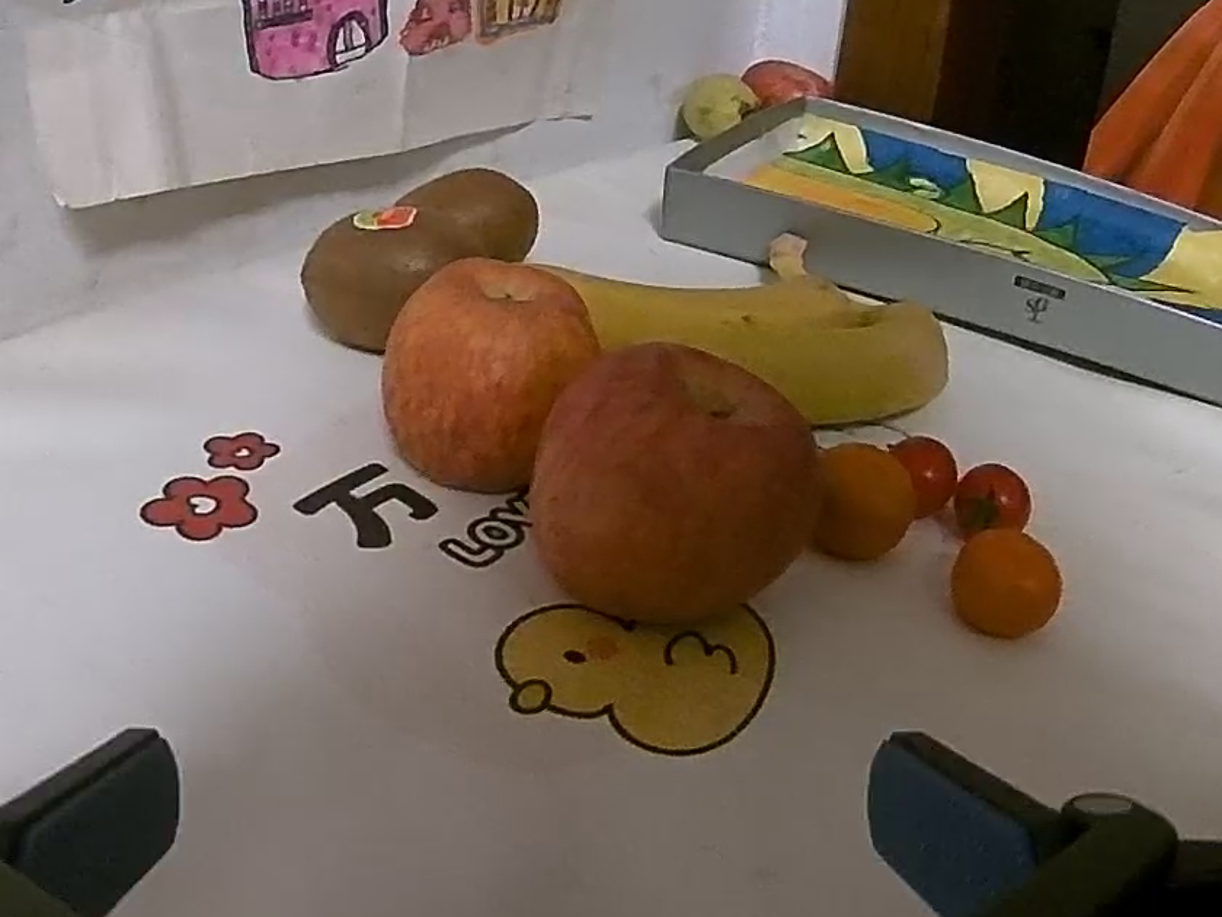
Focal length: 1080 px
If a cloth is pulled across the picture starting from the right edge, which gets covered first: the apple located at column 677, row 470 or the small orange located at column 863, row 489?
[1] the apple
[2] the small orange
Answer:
[2]
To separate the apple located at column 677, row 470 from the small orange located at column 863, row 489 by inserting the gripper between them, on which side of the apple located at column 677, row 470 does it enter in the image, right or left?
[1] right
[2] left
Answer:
[1]
